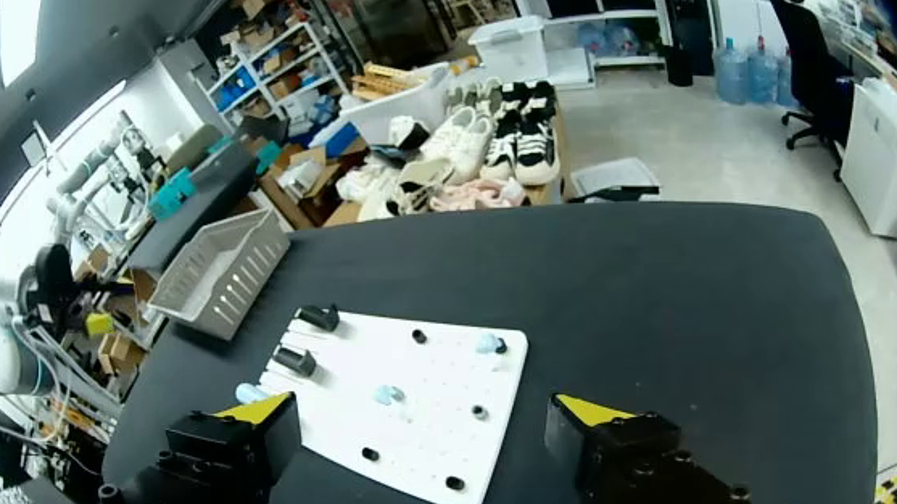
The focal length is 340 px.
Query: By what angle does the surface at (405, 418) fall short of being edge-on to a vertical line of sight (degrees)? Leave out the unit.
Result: 90
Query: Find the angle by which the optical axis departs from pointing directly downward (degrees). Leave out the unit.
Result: 50
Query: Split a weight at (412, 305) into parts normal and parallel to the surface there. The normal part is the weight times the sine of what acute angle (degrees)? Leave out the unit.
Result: 90
